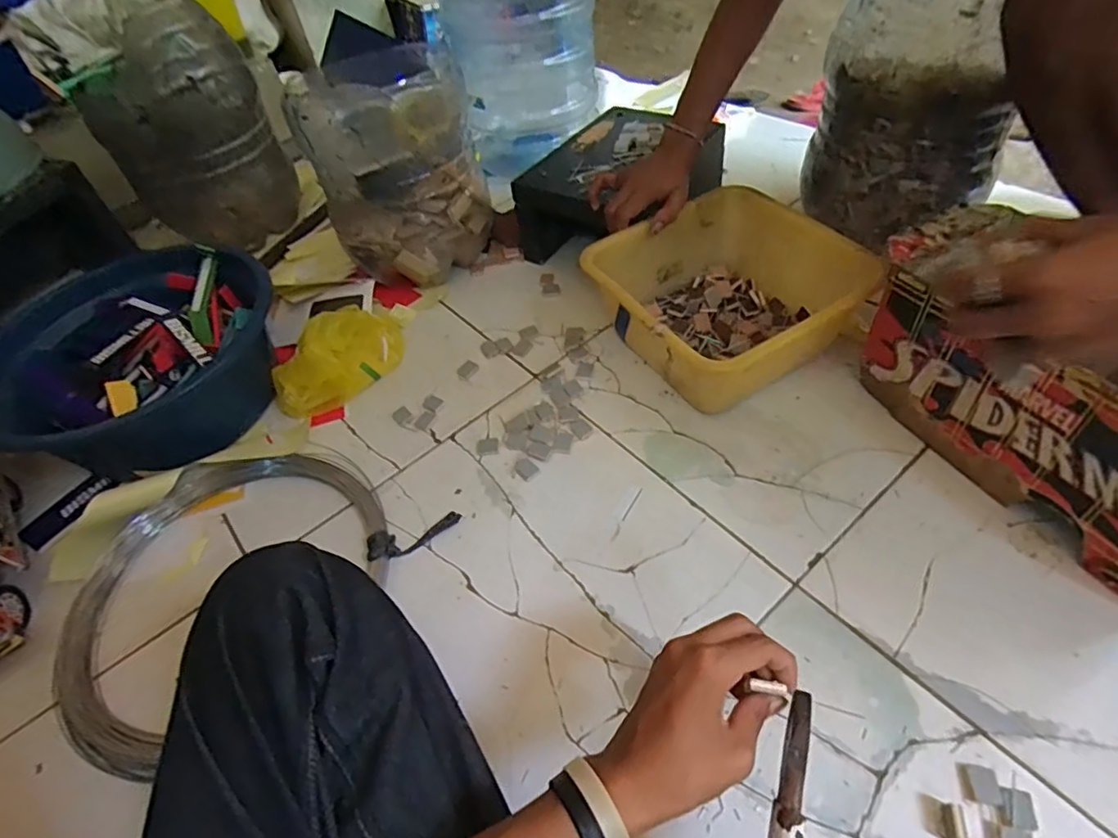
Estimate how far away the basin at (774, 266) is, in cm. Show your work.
Opposite edges: (626, 346), (825, 227)
Real span ≈ 29.0 cm
Span in pixels = √((825 − 626)² + (346 − 227)²) = 232 px
Focal length ≈ 600 px
Depth = focal length × real span / span in pixels = 600 × 29.0 / 232 = 75.0 cm
